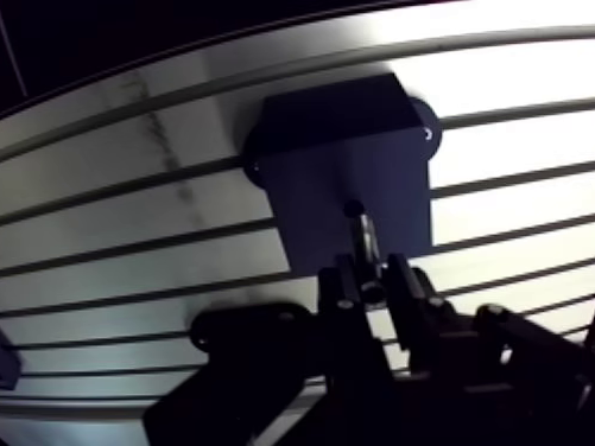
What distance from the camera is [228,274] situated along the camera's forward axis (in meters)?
0.333

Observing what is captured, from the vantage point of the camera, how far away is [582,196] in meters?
0.291

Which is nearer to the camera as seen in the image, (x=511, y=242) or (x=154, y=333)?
(x=511, y=242)

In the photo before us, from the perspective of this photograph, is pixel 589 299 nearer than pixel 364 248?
No

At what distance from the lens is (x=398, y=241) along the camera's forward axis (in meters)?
0.223

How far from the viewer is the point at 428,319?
12.9 centimetres

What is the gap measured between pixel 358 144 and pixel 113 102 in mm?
150

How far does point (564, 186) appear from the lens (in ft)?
0.939

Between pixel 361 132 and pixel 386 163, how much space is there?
0.69 inches

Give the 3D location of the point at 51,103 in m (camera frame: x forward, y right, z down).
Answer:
(0.245, -0.151, -0.074)

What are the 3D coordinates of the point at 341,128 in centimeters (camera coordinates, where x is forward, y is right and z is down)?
(19.9, 1.9, -4.2)

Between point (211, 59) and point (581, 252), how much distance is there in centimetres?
31.6

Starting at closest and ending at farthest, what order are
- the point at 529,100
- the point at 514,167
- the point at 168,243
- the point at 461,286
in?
the point at 529,100 < the point at 514,167 < the point at 168,243 < the point at 461,286

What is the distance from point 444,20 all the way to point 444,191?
0.381ft

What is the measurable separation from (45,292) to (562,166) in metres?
0.422

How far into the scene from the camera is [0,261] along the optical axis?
0.325m

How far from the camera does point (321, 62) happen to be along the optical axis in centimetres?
24.2

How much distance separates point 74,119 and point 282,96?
129 mm

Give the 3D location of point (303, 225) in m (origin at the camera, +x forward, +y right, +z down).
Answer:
(0.216, 0.003, 0.001)

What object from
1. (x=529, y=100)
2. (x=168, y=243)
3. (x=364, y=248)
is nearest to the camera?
(x=364, y=248)

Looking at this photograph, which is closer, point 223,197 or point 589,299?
point 223,197

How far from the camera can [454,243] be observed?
12.68 inches

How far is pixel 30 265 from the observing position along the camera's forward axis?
1.100 ft
